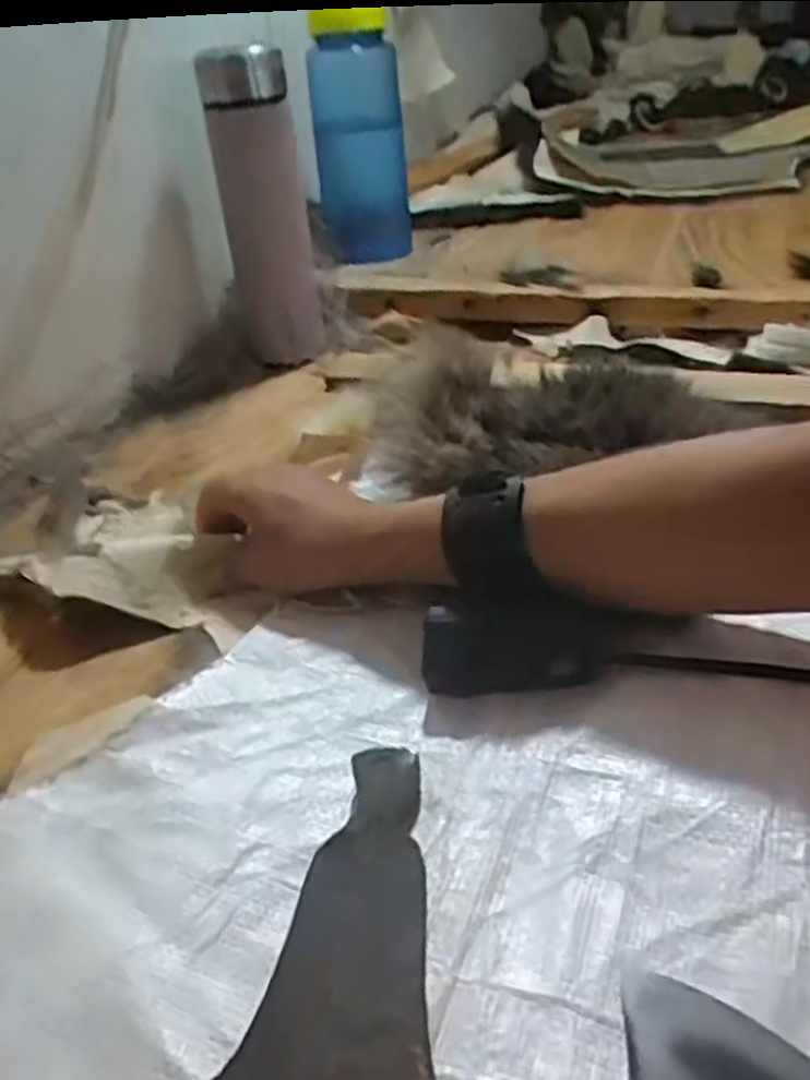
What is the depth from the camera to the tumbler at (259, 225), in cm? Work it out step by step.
Edge pixels: (235, 47), (294, 365)
Physical span across the view: about 24.2 cm
Span in the image = sqrt((294 - 235)^2 + (365 - 47)^2) = 323 px
Focal length: about 870 px
Distance from the camera = focal length * physical span / span in the image = 870 * 24.2 / 323 = 65.2 cm
